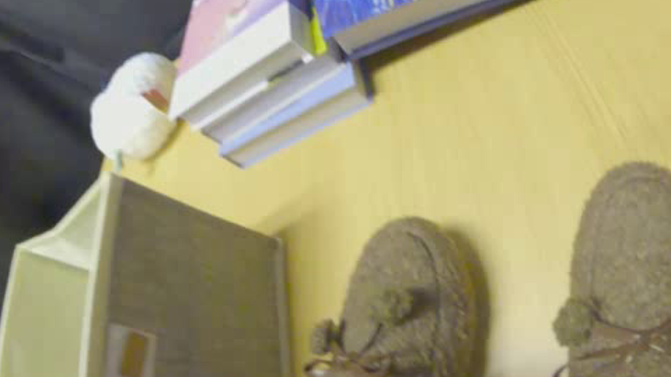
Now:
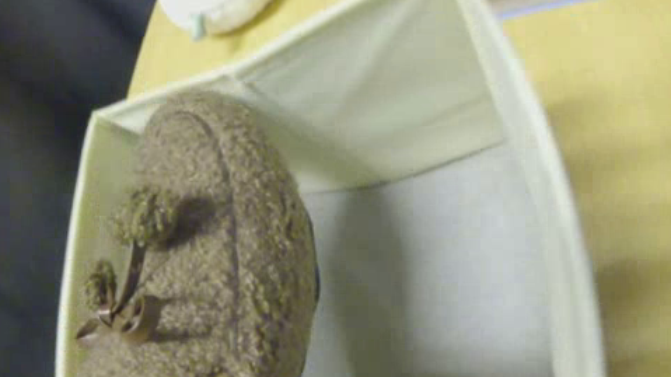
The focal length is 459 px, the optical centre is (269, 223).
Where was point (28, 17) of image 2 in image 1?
[17, 138]
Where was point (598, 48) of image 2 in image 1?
[347, 158]
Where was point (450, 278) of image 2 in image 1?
hidden
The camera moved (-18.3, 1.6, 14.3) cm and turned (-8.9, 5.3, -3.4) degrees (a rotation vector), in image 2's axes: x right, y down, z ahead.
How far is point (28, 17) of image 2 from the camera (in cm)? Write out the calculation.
Same point in image 1: (17, 138)
Lens distortion: too large to triangulate
Depth ≈ 54.4 cm
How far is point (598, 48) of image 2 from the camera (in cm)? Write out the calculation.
Same point in image 1: (347, 158)
Lens distortion: too large to triangulate
Depth ≈ 22.6 cm
